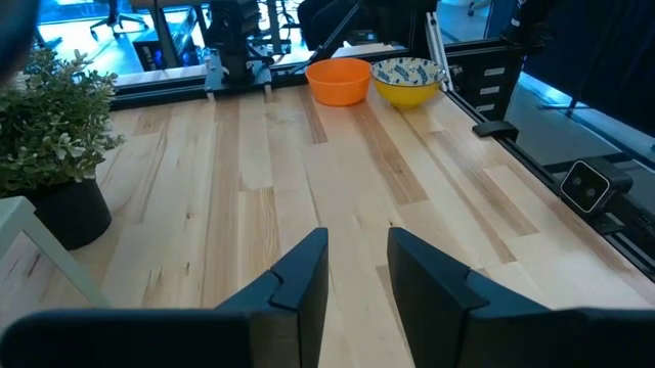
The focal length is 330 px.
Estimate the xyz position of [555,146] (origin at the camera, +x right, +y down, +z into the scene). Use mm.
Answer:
(1311, -236, 1911)

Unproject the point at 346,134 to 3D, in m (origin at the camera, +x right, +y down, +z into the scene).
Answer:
(0.025, -0.080, 0.505)

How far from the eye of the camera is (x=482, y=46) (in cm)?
70.9

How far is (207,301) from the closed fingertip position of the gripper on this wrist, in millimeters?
241

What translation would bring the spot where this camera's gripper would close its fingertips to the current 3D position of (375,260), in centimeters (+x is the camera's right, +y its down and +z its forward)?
(3.4, 5.2, 21.5)

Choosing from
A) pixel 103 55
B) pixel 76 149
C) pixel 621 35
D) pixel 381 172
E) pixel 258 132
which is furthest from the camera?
pixel 103 55

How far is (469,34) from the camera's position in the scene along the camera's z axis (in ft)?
10.408

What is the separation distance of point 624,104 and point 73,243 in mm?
2613

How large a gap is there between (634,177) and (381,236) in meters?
1.999

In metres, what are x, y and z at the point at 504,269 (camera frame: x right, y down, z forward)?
(0.163, 0.077, 0.308)

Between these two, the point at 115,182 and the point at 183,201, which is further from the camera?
the point at 115,182

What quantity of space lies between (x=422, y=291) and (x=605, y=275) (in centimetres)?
32.2

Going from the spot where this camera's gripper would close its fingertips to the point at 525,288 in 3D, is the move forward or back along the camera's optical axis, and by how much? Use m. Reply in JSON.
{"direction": "forward", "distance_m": 0.182}

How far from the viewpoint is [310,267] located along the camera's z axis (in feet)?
0.247

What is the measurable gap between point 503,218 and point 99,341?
1.264 ft

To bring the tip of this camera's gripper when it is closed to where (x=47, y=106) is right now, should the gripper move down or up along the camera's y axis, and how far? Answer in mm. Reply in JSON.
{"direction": "up", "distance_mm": 86}

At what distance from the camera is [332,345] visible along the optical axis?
0.264m

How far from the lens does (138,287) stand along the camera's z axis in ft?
1.030

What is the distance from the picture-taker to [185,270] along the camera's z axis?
12.87 inches

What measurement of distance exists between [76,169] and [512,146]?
0.506 meters

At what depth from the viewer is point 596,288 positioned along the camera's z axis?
0.944 ft

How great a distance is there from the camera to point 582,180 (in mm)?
343

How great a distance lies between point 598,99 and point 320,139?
7.777 feet

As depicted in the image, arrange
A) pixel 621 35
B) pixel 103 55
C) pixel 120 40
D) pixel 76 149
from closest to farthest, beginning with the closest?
pixel 76 149 → pixel 621 35 → pixel 103 55 → pixel 120 40

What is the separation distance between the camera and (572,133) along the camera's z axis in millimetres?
2004

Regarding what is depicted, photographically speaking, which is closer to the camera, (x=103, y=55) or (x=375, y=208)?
(x=375, y=208)

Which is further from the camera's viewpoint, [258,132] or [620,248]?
[258,132]
